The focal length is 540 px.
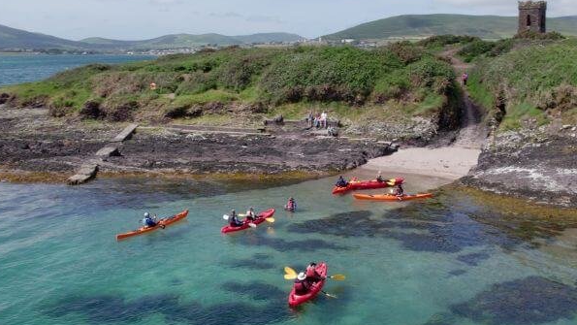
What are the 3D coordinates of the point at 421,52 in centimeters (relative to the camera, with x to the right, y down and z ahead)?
(1394, -1147, 5546)

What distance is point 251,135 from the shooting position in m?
43.3

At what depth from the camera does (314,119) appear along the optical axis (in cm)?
4533

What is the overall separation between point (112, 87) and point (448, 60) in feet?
120

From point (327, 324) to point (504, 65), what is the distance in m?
35.3

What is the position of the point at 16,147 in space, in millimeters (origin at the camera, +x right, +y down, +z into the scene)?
(-20525, -1159, 42872)

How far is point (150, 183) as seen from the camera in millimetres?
35109

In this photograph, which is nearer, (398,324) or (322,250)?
(398,324)

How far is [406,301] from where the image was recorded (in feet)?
62.1

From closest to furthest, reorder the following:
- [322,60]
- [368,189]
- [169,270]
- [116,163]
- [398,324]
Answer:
[398,324]
[169,270]
[368,189]
[116,163]
[322,60]

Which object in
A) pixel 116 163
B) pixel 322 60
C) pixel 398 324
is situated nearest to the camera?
pixel 398 324

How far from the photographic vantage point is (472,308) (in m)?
18.1

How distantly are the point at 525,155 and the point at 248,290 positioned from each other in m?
21.0

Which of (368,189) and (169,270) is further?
(368,189)

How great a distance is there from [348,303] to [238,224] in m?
8.86

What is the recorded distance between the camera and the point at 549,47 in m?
45.6

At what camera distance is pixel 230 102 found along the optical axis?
49333 millimetres

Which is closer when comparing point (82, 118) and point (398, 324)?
point (398, 324)

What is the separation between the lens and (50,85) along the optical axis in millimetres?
64273

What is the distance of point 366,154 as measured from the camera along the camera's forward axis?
38.8 metres

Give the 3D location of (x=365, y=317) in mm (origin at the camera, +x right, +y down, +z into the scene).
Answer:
(2593, 5175, 18162)

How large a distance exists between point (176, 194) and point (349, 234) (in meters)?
12.0

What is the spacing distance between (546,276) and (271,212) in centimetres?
1329
